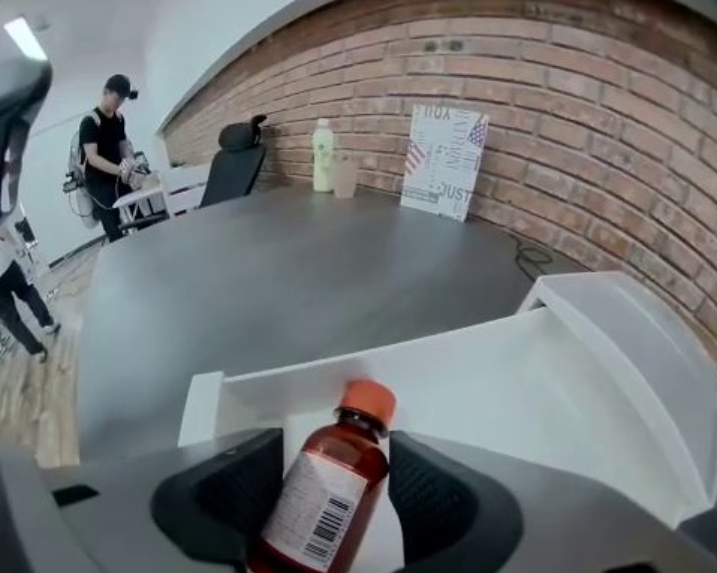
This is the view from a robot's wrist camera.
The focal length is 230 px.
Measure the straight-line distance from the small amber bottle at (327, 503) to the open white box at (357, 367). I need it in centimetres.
6.9 centimeters
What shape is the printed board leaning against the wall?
The printed board is rectangular.
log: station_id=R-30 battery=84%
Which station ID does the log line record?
The log line records station ID R-30.
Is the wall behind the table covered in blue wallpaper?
No, it's brick.
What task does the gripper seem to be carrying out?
It seems to be picking up a bottle from a white container or putting it in.
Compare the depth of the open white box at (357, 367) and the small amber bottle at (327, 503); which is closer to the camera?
The small amber bottle
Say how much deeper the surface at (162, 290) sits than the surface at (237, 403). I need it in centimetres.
15.1 centimeters
